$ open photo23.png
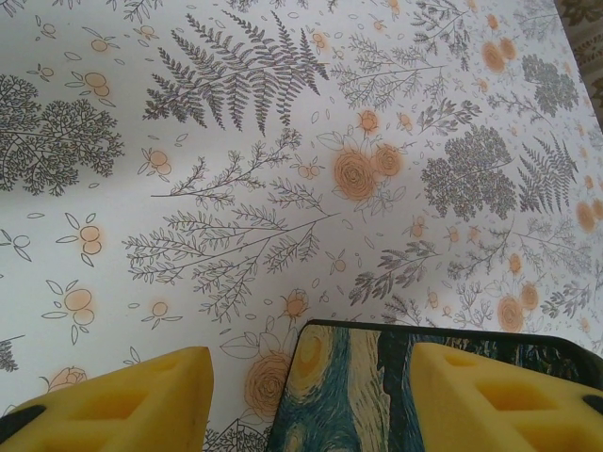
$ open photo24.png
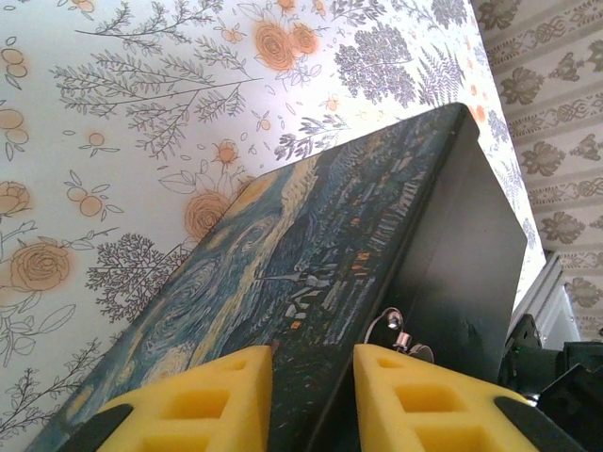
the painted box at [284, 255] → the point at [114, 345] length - 14 centimetres
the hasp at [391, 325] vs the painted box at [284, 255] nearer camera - the hasp
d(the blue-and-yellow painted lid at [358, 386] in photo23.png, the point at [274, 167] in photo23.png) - 16 centimetres
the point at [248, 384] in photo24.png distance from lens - 7 centimetres
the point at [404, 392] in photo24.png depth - 7 centimetres
